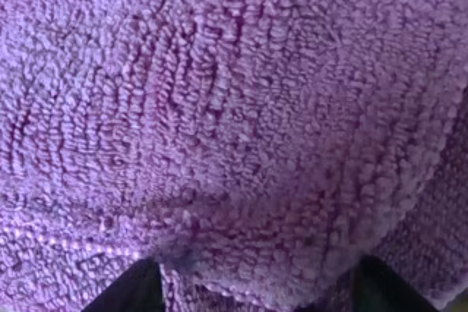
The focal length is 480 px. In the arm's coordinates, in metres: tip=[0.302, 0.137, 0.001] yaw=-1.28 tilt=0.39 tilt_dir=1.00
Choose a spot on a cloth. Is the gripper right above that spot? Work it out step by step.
Cloth: at (253, 69)
Going straight down, the gripper lands at: (250, 293)
Offset right in the image ≈ -0.001 m
Offset up in the image ≈ 0.044 m
Image right, in the arm's axes = (cos(yaw), sin(yaw)) = (cos(-1.28), sin(-1.28)) = (0.287, -0.958)
Image up, in the arm's axes = (-sin(yaw), cos(yaw)) = (0.958, 0.287)
Move = offset right × image right + offset up × image up = -0.001 × (0.287, -0.958) + 0.044 × (0.958, 0.287) = (0.042, 0.014) m
New position = tip + move = (0.302, 0.137) + (0.042, 0.014) = (0.344, 0.151) m
Distance to move = √(0.042² + 0.014²) = 0.044 m
Lined up (within 0.02 m)? 0.044 ≥ 0.02, so no
